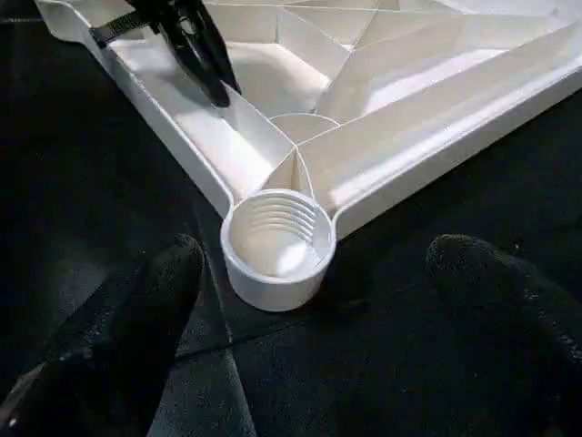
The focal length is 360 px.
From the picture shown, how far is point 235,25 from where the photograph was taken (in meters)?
0.397

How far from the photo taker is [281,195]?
21.5 cm

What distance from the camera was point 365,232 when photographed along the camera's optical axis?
0.904 feet

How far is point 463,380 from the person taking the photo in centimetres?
21.2

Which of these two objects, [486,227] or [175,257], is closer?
[175,257]

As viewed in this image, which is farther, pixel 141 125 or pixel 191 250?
pixel 141 125

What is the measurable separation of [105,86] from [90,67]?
0.111 ft

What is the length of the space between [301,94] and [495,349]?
1.108 feet

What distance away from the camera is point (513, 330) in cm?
7.0

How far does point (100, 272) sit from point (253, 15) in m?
0.324

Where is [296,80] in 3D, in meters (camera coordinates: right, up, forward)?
(0.005, 0.151, 0.385)

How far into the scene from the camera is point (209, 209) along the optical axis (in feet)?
0.898

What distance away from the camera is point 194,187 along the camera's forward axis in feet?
0.935

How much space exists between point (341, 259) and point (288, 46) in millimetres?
283

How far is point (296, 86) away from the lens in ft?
1.239

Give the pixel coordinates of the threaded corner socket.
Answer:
(277, 246)

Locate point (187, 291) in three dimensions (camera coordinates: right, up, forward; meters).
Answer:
(-0.025, -0.017, 0.088)

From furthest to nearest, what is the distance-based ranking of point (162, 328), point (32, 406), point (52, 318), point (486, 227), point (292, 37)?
point (292, 37) → point (486, 227) → point (52, 318) → point (162, 328) → point (32, 406)
